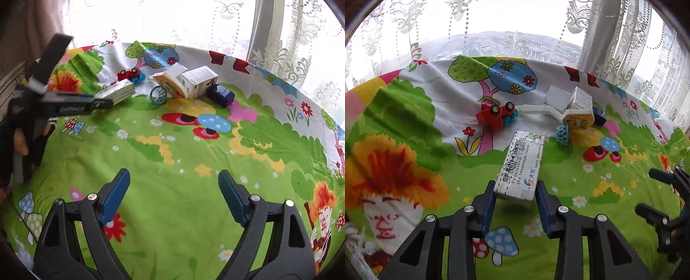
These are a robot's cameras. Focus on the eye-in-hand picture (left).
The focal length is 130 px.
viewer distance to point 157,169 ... 152 millimetres
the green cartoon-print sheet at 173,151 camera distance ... 171 millimetres
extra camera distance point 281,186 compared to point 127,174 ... 23 millimetres
